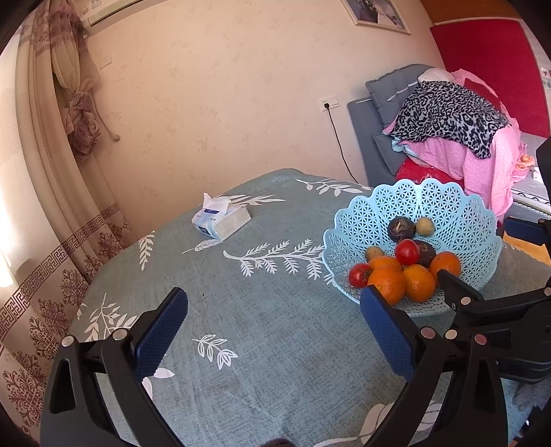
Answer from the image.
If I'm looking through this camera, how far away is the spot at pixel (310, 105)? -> around 1.325 metres
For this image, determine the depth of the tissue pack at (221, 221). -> around 0.448 metres
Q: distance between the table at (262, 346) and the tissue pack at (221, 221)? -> around 0.291 metres
